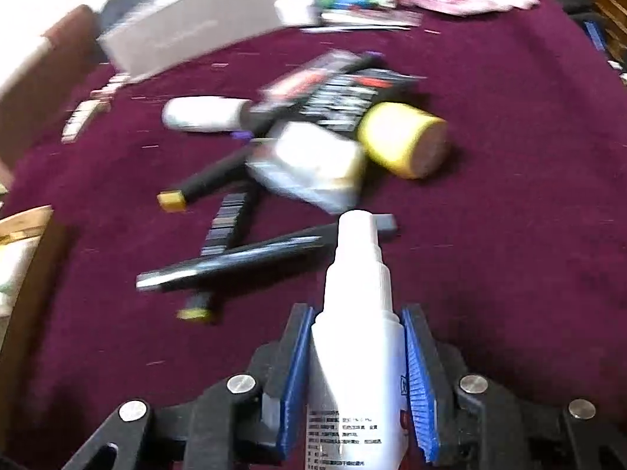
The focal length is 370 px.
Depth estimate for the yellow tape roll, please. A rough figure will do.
20 centimeters
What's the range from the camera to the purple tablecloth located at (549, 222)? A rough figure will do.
18 centimeters
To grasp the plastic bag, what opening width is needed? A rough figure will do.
5 centimeters
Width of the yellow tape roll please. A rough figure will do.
6 centimeters
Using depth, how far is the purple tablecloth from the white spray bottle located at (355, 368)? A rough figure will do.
15 centimeters
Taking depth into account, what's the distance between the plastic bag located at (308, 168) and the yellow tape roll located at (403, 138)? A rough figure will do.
6 centimeters
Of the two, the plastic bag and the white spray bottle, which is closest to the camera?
the white spray bottle
